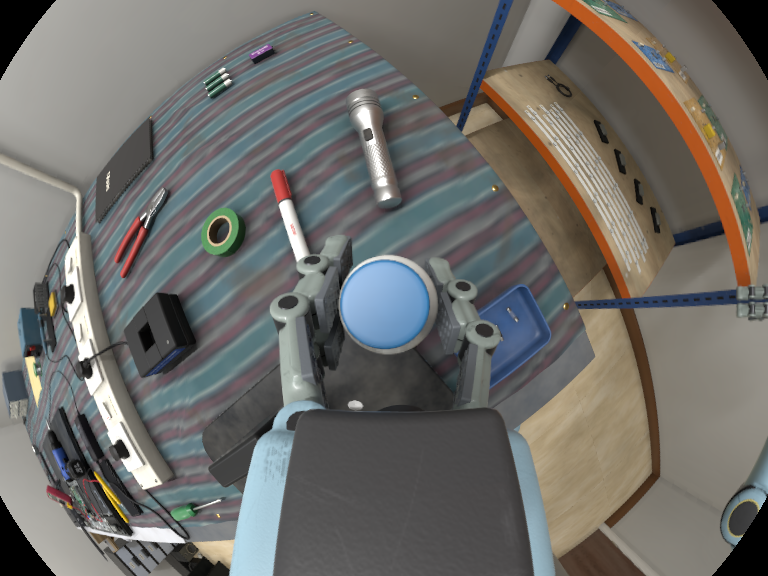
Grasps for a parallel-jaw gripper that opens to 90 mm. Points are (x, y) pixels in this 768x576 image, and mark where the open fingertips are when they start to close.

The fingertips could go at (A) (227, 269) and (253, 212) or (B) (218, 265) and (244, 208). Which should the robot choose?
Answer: B

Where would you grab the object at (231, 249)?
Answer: [[213, 262], [238, 205]]

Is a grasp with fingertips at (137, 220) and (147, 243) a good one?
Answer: Yes

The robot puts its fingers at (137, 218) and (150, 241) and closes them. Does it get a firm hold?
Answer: Yes

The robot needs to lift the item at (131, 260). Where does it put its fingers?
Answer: [[144, 207], [155, 232]]

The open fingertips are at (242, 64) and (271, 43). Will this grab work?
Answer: No

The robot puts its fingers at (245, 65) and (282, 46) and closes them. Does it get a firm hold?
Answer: Yes

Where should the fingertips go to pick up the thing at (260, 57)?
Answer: [[247, 66], [277, 46]]

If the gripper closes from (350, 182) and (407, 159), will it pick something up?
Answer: Yes

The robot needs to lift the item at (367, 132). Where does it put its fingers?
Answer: [[354, 155], [394, 148]]

